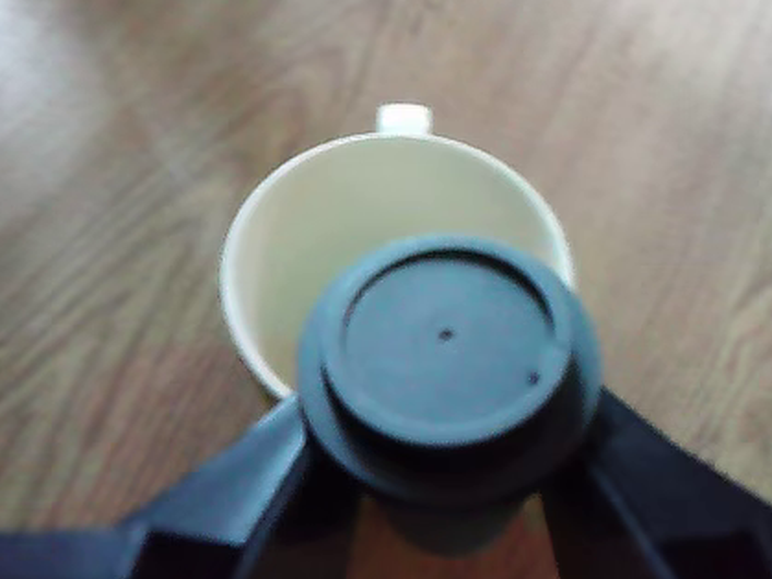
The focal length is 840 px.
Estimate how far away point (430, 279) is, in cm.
9.4
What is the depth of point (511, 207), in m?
0.221
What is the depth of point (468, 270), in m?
0.094
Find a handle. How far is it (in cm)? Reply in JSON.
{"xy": [411, 120], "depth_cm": 24.5}
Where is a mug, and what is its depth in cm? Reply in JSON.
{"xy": [358, 194], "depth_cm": 23.2}
